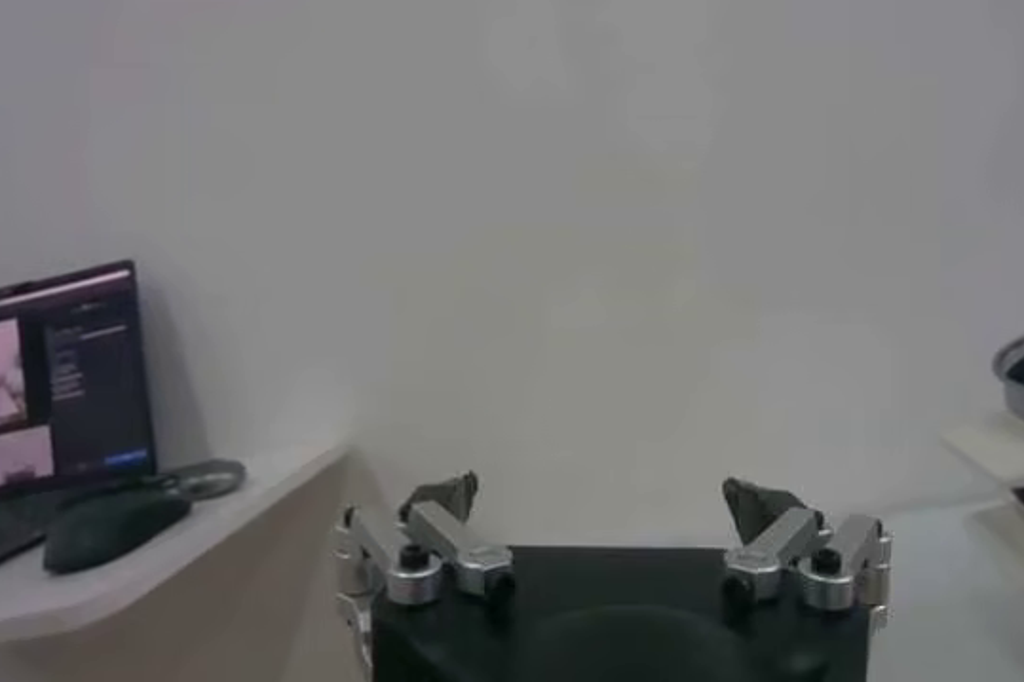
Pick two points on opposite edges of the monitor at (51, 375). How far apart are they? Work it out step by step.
Actual span ≈ 24.4 cm
Edge pixels: (41, 282), (63, 486)
Apparent span = sqrt((63 - 41)^2 + (486 - 282)^2) = 205 px
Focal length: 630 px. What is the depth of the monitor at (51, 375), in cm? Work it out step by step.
Distance = focal length * actual span / apparent span = 630 * 24.4 / 205 = 75.0 cm
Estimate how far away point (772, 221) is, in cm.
66.7
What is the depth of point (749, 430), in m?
0.694
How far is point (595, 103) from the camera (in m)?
0.675
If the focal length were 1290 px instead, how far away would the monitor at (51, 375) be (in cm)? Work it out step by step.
Distance = focal length * actual span / apparent span = 1290 * 24.4 / 205 = 153.5 cm
